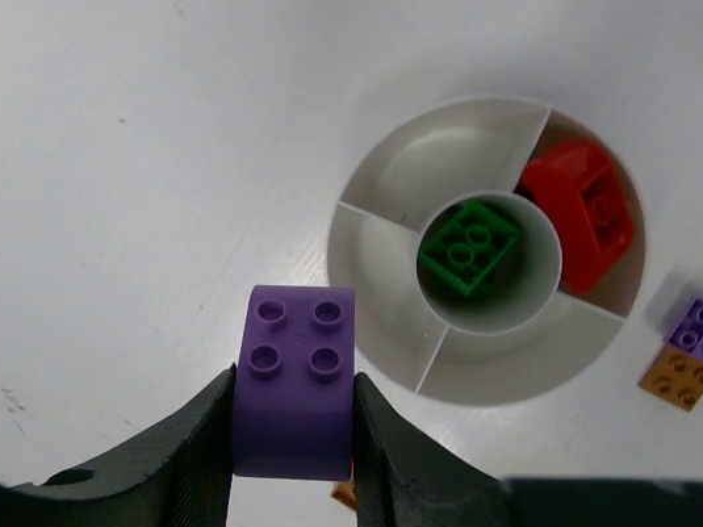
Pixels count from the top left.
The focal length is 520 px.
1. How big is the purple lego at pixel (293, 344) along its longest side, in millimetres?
~55 millimeters
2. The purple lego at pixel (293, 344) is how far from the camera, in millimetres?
~142 millimeters
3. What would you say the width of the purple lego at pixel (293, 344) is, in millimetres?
~30 millimeters
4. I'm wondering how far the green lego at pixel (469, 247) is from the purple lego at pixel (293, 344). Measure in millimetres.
~152 millimeters
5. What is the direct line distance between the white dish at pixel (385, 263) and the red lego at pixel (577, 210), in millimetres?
~129 millimeters
